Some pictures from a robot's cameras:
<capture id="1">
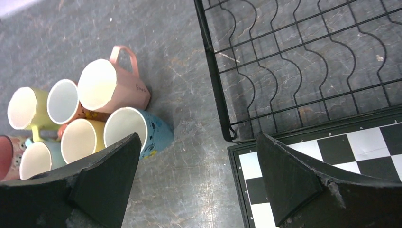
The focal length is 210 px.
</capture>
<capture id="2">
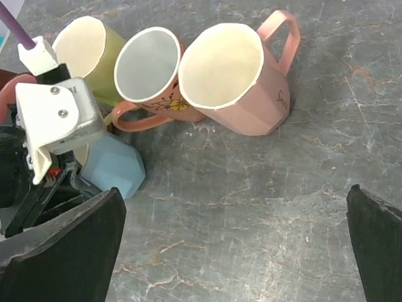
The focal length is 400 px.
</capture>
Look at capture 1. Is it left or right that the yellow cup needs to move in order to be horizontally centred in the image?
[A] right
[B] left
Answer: [A] right
